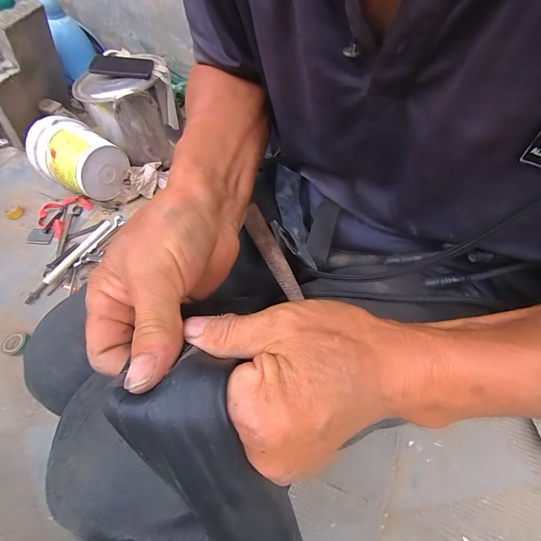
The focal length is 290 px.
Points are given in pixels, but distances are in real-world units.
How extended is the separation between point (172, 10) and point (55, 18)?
415 millimetres

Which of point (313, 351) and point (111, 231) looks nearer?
point (313, 351)

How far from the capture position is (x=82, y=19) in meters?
1.06

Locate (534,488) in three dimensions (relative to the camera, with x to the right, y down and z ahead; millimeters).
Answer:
(471, 389, 509)

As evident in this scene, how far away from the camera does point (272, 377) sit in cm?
11.5

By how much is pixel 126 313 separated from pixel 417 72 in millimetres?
200

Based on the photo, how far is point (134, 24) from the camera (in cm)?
103.3

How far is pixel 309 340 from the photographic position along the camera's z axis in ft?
0.40

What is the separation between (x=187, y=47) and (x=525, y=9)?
1242mm

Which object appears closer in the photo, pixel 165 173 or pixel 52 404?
pixel 52 404

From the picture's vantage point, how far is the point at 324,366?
11.6cm

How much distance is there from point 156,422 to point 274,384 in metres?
0.05

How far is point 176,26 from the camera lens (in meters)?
1.00

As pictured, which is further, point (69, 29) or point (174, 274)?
point (69, 29)

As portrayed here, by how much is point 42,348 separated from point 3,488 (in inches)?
22.94

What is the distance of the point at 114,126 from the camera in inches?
34.71

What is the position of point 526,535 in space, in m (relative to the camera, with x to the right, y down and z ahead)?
(0.427, 0.442, 0.476)

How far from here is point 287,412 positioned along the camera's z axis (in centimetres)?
10.6

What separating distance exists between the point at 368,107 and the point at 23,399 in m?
0.83

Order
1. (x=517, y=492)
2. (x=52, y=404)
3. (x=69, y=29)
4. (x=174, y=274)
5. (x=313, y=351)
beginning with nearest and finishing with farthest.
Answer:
(x=313, y=351) < (x=174, y=274) < (x=52, y=404) < (x=517, y=492) < (x=69, y=29)

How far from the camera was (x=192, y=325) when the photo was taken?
0.15 metres

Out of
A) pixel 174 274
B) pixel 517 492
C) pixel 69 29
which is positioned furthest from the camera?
pixel 69 29

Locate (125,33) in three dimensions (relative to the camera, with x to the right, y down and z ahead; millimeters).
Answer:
(-540, -881, 1061)
